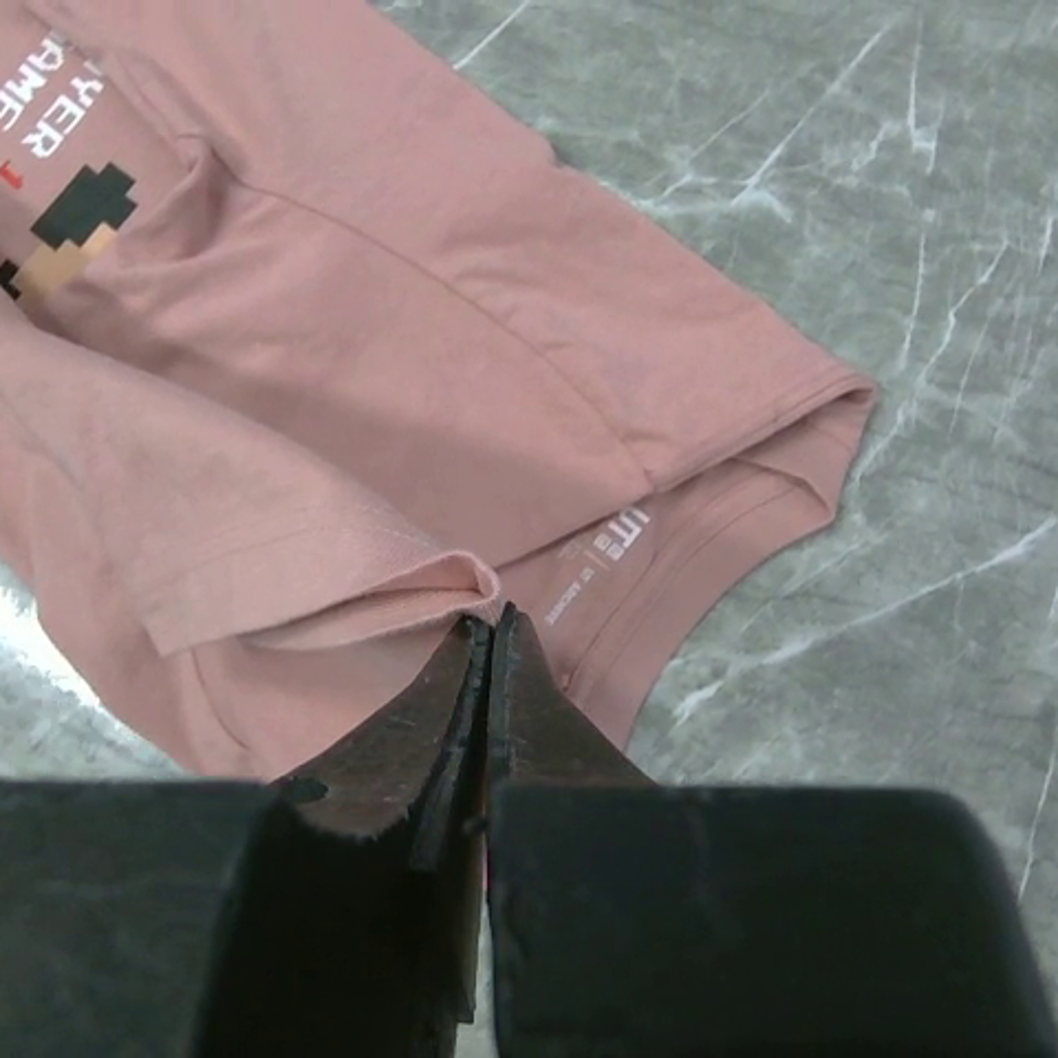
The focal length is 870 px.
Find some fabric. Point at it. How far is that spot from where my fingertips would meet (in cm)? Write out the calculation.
Where the fingertips would meet: at (495, 632), depth ~ 14.9 cm
Fabric: at (252, 331), depth ~ 32.6 cm
Ahead = object depth - fingertip depth = 32.6 - 14.9 = 17.7 cm
Right of the fingertips ~ -9.8 cm
Down from the fingertips ~ -9.1 cm
Total distance = sqrt(ahead**2 + right**2 + down**2) = sqrt(17.7**2 + (-9.8)**2 + (-9.1)**2) = 22.2 cm
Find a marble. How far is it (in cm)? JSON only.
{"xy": [962, 188], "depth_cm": 34.0}
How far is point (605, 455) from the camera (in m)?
0.317
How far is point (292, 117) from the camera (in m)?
0.332
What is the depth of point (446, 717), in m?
0.096
